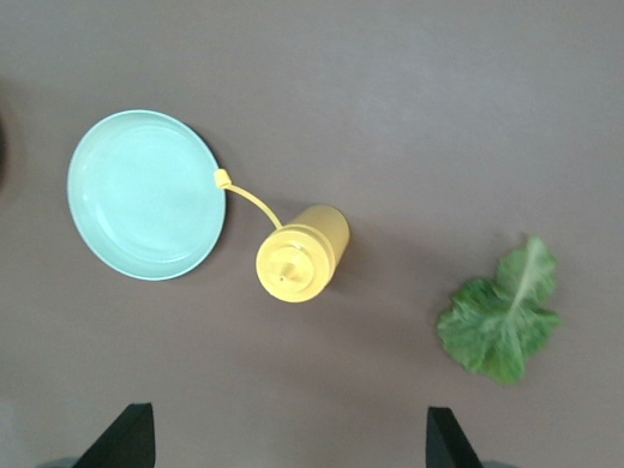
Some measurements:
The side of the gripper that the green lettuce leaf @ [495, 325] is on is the right.
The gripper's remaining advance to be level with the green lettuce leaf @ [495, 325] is 0.337 metres.
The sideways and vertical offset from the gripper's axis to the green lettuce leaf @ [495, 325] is 0.199 metres to the right and 0.064 metres down.
